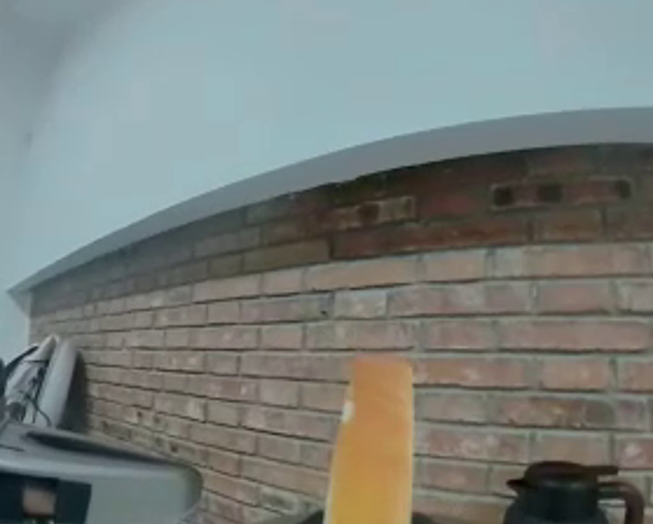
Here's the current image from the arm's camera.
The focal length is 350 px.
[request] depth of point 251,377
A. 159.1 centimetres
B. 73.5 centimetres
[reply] B
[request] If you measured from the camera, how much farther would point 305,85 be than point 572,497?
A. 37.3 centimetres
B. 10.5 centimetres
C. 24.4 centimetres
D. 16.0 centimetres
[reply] A
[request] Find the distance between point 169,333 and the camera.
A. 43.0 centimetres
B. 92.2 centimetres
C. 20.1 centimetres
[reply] B
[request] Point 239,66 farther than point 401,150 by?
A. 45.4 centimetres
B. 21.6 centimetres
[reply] B
